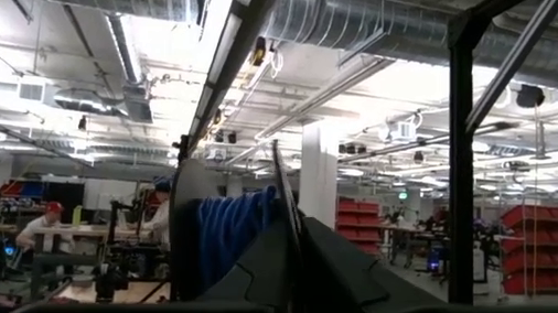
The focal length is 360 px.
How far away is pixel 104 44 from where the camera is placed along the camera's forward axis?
12.559 ft

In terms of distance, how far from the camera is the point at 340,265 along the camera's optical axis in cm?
7.3

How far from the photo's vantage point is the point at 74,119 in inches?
214.57

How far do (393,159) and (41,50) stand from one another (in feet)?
16.523

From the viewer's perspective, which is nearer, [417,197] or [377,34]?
[377,34]

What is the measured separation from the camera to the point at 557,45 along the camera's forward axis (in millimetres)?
3045

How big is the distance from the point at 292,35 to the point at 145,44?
1.740 metres

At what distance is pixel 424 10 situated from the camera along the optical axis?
9.276 ft

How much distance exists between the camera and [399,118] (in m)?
5.437

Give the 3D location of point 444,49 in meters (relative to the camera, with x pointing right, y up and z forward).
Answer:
(1.354, 0.878, 3.008)

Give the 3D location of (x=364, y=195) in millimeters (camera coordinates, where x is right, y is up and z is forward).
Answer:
(1413, -656, 5994)

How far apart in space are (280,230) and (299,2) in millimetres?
2626

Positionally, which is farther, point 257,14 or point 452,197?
point 257,14

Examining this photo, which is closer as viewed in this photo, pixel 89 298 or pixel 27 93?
pixel 89 298

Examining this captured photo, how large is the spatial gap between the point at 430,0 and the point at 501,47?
67.4 cm

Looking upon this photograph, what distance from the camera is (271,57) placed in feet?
11.986

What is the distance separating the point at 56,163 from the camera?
5.455 metres
